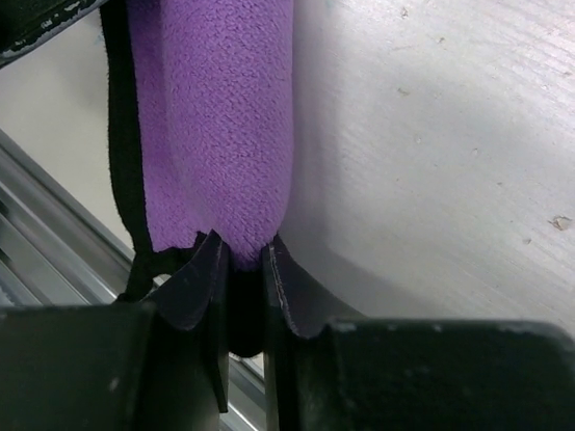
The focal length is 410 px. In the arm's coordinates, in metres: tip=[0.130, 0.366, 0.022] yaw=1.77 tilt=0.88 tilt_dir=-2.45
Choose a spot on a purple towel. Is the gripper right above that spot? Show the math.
Purple towel: at (211, 18)
Spot straight below the gripper: (263, 229)
Offset right in the image ≈ 0.003 m
Offset up in the image ≈ 0.070 m
Image right, in the arm's axes = (cos(yaw), sin(yaw)) = (cos(1.77), sin(1.77)) = (-0.198, 0.980)
Image up, in the arm's axes = (-sin(yaw), cos(yaw)) = (-0.980, -0.198)
Move = offset right · image right + offset up · image up = 0.003 · (-0.198, 0.980) + 0.070 · (-0.980, -0.198) = (-0.069, -0.011) m
New position = tip + move = (0.130, 0.366) + (-0.069, -0.011) = (0.061, 0.355) m
Length of the move = √((-0.069)² + (-0.011)²) = 0.070 m
Lined up (within 0.02 m)? 0.070 ≥ 0.02, so no
